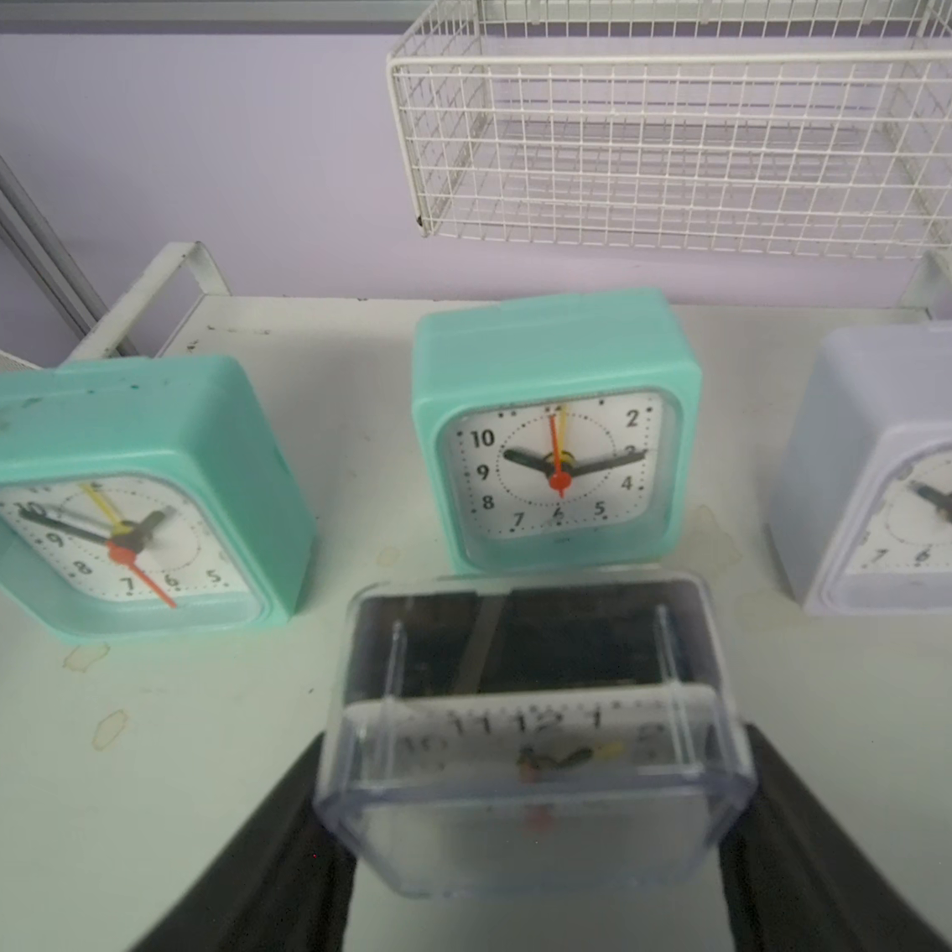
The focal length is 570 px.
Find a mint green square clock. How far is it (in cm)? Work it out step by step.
Location: (560, 383)
Edge pixels: (419, 442), (695, 421)
Size in the image = sqrt((695 - 419)^2 + (442 - 421)^2) = 277 px
Real size ≈ 5.8 cm
Depth = focal length * real size / size in the image = 570 * 5.8 / 277 = 11.9 cm
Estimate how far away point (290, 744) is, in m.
0.131
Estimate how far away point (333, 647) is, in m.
0.144
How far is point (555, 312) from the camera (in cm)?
12.6
